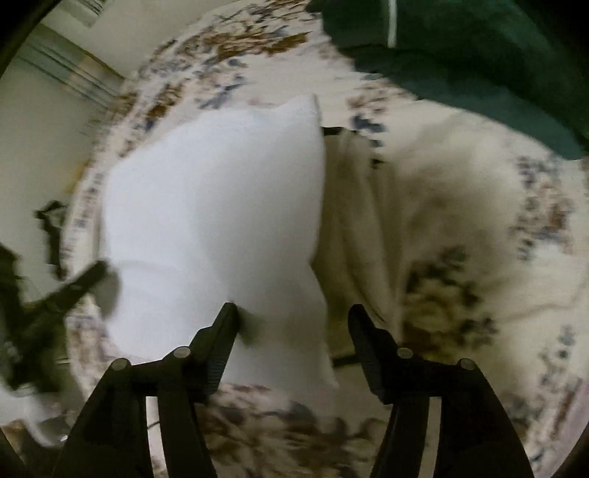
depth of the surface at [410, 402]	54 millimeters
